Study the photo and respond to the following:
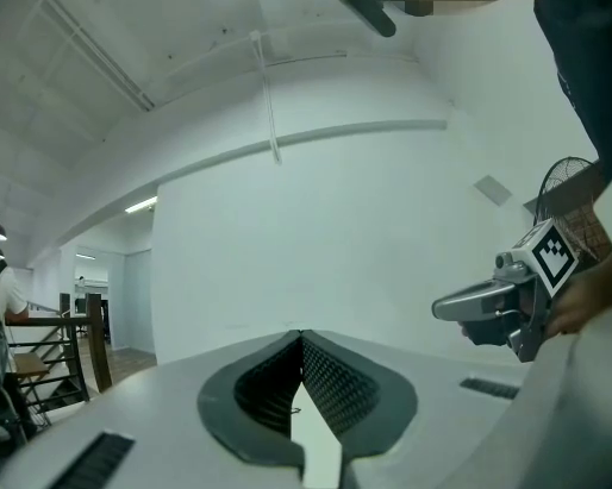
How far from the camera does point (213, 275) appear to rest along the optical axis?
975 mm

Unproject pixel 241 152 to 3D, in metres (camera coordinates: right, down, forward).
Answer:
(-0.445, -0.640, 1.124)

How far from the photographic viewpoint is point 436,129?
103.2cm

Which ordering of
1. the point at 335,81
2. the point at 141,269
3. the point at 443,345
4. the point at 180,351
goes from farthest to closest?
the point at 141,269, the point at 335,81, the point at 180,351, the point at 443,345

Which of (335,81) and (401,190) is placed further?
(335,81)

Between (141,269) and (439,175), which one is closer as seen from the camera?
(439,175)

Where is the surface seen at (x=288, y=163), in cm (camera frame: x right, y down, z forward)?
(-10.6, -51.4, 107.9)

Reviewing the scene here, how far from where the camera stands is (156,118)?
4.607 ft

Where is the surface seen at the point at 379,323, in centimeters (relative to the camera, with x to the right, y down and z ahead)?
(36.4, 38.8, 82.1)

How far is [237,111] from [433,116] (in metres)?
1.515

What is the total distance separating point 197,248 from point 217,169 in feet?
1.891

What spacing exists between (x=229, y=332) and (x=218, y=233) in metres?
0.586

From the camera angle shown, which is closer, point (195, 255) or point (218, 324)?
point (218, 324)

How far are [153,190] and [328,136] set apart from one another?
60.01 inches

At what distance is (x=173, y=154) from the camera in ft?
3.935

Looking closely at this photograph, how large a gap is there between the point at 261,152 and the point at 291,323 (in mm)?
1084

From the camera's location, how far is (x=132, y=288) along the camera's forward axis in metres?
3.113

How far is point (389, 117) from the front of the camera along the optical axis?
1.020 meters

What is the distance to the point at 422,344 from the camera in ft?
2.502

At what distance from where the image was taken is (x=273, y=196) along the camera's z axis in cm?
103.7

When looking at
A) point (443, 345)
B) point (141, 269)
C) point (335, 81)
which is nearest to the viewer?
point (443, 345)

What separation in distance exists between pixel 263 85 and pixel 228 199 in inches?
45.05

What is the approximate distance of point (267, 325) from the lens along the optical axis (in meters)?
0.881
